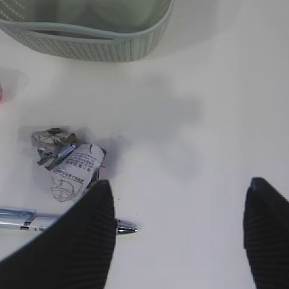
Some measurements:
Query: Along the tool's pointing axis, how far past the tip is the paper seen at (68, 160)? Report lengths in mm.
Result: 155 millimetres
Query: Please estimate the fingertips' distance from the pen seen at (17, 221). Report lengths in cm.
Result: 22.8 centimetres
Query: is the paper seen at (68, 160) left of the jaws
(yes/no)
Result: yes
